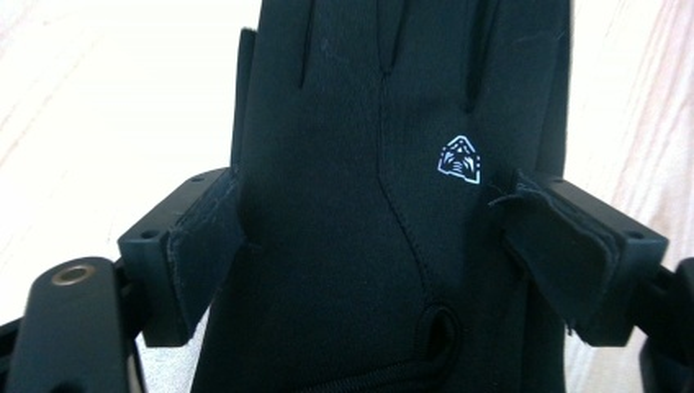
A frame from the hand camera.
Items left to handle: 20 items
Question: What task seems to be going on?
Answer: The gripper seems to be picking up or handling a black glove.

Question: How far into the scene is the flat black fabric glove at (385, 164), counting from the camera?
Answer: 4.3 inches

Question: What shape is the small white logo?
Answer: Roughly triangular, with a pointed top

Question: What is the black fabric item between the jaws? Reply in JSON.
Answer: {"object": "glove"}

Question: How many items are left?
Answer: There are 20 items left to handle.

